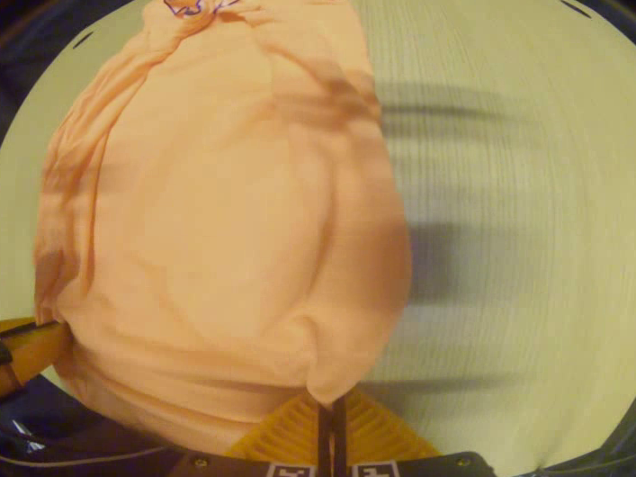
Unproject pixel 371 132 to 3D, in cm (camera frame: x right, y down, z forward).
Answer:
(2.2, -5.2, 11.6)

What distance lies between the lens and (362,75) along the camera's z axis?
0.404 feet

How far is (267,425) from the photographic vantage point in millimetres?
91

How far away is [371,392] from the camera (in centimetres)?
11.1

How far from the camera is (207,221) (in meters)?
0.126

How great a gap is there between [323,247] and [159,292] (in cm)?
9.0

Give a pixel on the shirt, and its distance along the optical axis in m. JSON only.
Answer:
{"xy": [224, 203], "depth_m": 0.125}

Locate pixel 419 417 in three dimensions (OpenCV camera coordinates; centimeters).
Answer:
(4.7, 9.4, 10.5)

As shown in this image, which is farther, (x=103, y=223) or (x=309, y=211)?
(x=103, y=223)

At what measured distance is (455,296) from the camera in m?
0.108

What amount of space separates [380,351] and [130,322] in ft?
0.452

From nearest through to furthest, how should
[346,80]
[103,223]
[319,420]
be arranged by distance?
[319,420] → [346,80] → [103,223]

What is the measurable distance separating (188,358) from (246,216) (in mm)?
88

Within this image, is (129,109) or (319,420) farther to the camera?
(129,109)

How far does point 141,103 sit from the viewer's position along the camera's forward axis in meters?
0.145

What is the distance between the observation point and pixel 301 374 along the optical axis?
0.114 metres

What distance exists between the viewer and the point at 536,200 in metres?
0.105

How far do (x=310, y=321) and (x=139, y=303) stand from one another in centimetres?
9.8
